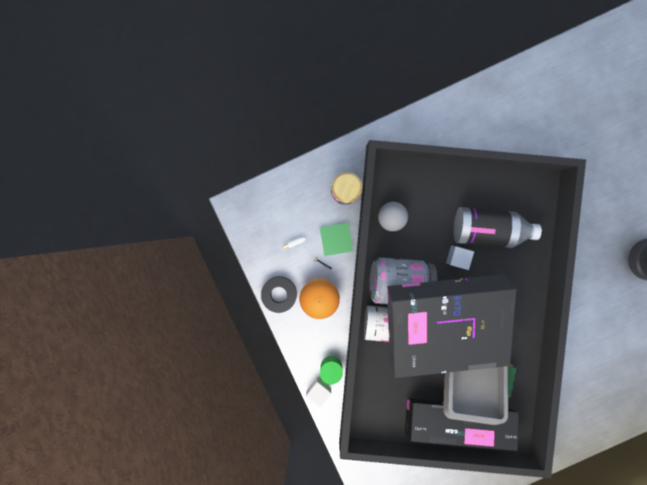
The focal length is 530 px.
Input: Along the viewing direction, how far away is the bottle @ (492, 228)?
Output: 98.2 centimetres
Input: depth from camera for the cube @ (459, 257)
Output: 101.6 centimetres
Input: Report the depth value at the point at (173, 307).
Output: 136.3 centimetres
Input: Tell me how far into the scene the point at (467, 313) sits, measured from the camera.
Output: 91.1 centimetres
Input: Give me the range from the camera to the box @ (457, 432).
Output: 99.0 centimetres
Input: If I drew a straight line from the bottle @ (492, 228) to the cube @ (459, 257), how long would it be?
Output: 8.3 centimetres
